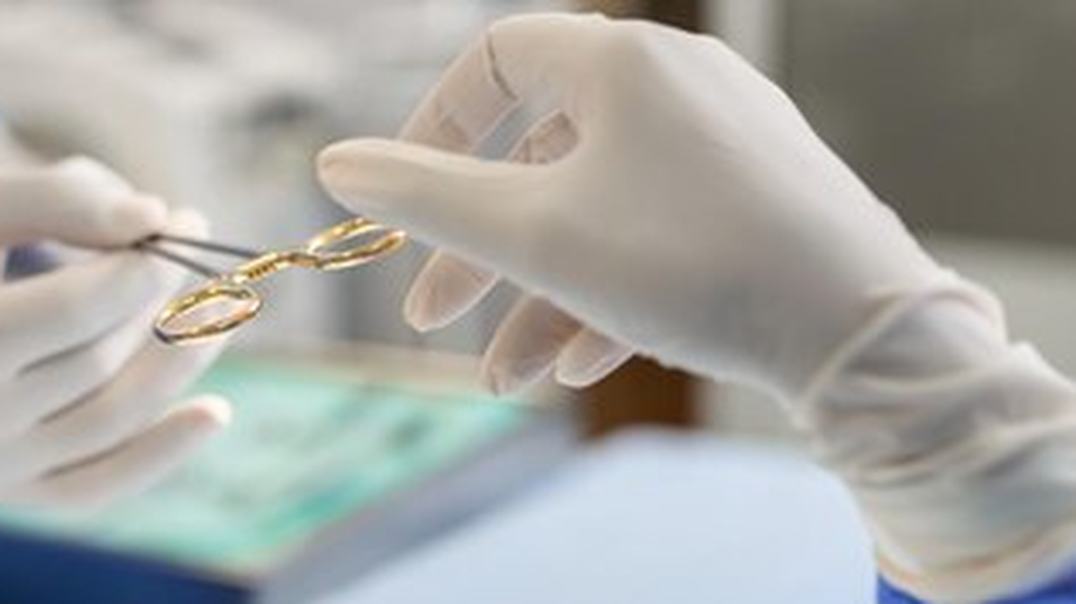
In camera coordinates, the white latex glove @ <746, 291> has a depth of 701mm.
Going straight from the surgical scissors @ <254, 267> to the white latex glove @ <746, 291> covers 171mm.
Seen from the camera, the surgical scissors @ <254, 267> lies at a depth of 819mm.
